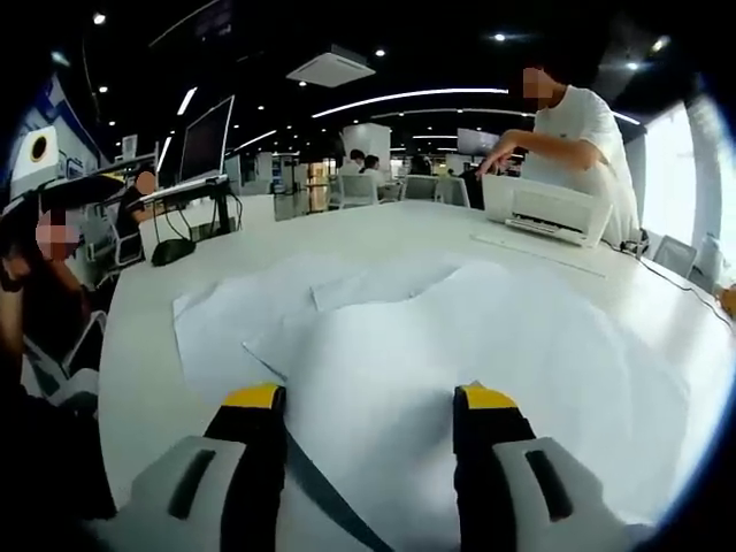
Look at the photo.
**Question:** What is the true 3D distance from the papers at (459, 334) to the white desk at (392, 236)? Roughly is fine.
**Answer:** 12 in

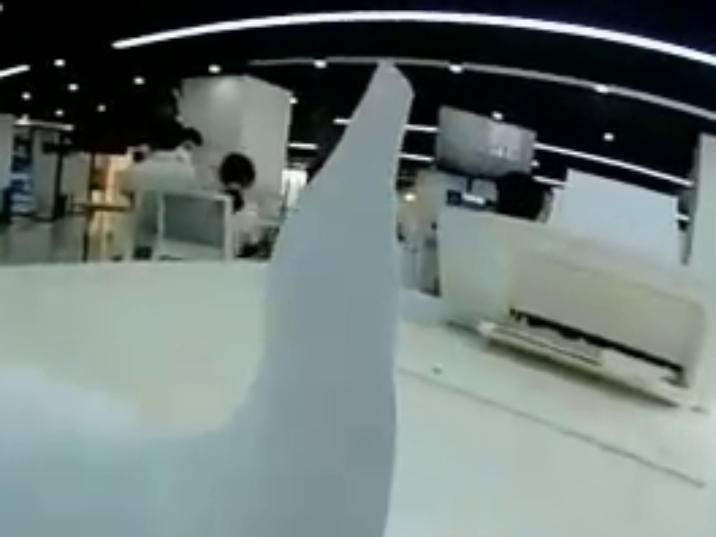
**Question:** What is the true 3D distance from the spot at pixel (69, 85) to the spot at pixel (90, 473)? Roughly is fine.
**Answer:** 200 in

